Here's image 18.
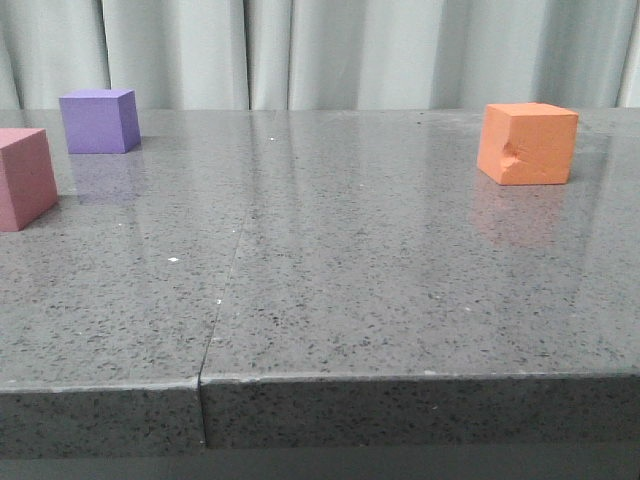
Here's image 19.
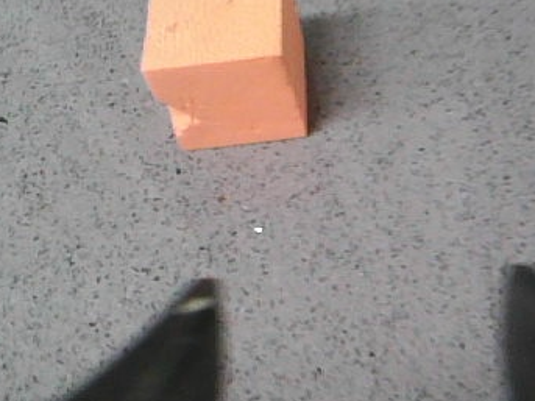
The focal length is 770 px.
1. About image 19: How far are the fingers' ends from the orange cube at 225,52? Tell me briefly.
The gap from the gripper tips to the orange cube at 225,52 is around 21.4cm.
